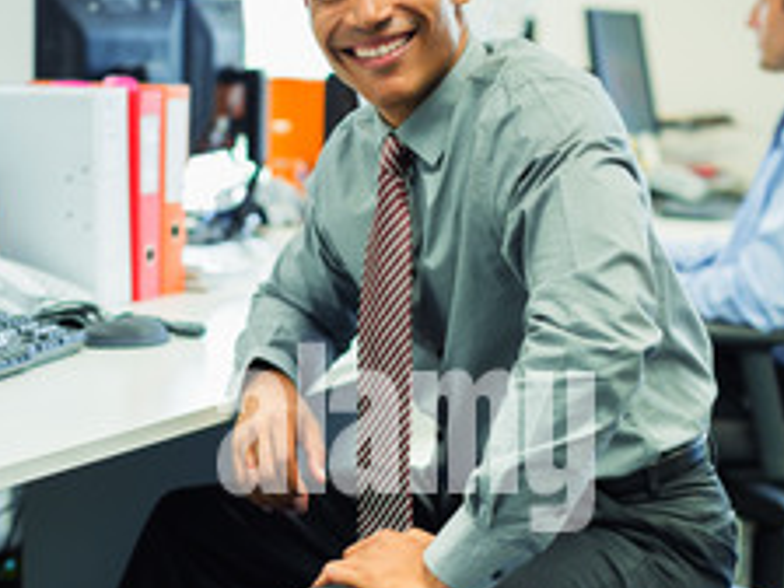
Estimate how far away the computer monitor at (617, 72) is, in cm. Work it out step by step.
Edges: (616, 9), (636, 137)
Real span ≈ 33.2 cm
Span in the image = √((636 − 616)² + (137 − 9)²) = 130 px
Focal length ≈ 1760 px
Depth = focal length × real span ÷ span in the image = 1760 × 33.2 ÷ 130 = 449.5 cm
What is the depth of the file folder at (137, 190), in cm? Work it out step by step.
Edges: (130, 78), (157, 297)
Real span ≈ 32.1 cm
Span in the image = √((157 − 130)² + (297 − 78)²) = 221 px
Depth = focal length × real span ÷ span in the image = 1760 × 32.1 ÷ 221 = 255.6 cm
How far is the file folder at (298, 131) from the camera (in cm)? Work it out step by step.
Edges: (298, 77), (297, 185)
Real span ≈ 21.8 cm
Span in the image = √((298 − 297)² + (185 − 77)²) = 108 px
Depth = focal length × real span ÷ span in the image = 1760 × 21.8 ÷ 108 = 355.3 cm
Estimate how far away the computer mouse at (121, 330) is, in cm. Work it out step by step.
Edges: (85, 330), (168, 330)
Real span ≈ 10.5 cm
Span in the image = 168 − 85 = 83 px
Depth = focal length × real span ÷ span in the image = 1760 × 10.5 ÷ 83 = 222.7 cm
